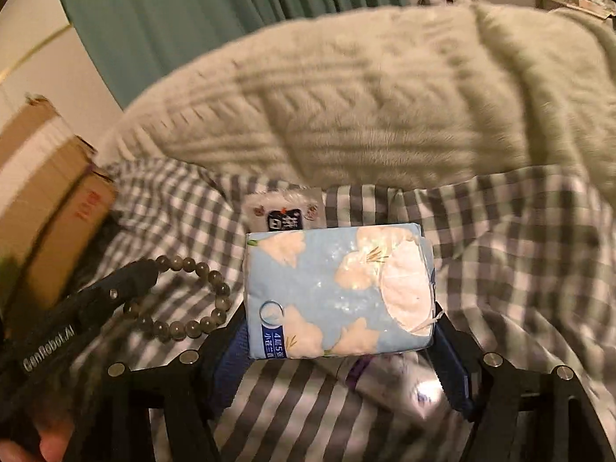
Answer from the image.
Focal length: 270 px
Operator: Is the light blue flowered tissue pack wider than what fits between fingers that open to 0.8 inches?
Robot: yes
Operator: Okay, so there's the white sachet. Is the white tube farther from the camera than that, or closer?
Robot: closer
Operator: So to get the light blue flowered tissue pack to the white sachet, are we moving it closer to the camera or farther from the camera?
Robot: farther
